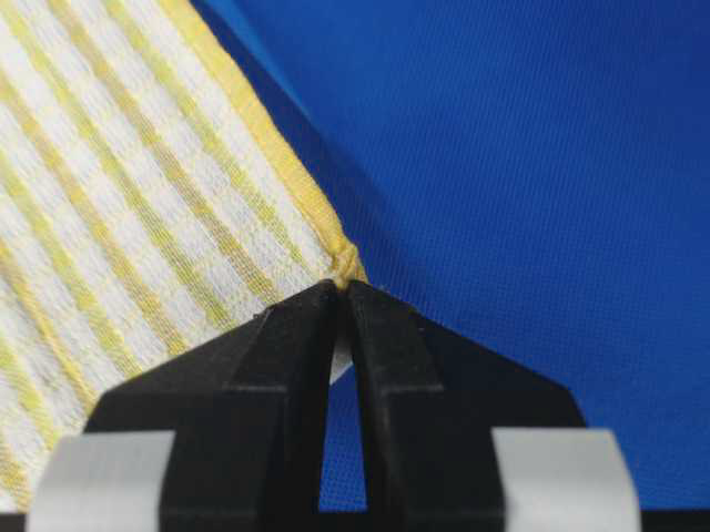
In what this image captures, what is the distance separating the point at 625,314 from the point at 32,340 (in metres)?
0.151

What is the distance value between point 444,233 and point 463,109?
37 millimetres

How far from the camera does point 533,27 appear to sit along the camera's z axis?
208 mm

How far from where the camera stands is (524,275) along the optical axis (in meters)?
0.188

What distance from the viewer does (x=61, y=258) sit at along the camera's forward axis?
186mm

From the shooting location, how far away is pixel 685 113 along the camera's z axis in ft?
0.650

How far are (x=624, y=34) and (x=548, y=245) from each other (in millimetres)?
68

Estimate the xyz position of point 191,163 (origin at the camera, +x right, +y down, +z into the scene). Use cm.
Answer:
(-4.1, -2.9, 18.8)

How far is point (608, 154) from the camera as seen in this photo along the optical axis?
19.6 cm

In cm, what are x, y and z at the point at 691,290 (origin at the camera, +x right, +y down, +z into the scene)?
(8.8, 0.4, 18.5)

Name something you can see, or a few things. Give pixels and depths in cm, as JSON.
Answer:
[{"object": "towel", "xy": [134, 221], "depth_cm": 18.6}]

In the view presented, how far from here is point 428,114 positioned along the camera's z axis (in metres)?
0.202

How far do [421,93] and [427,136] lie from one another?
0.045ft

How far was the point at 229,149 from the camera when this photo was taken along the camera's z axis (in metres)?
0.187

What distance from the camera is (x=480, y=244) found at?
19.1 cm
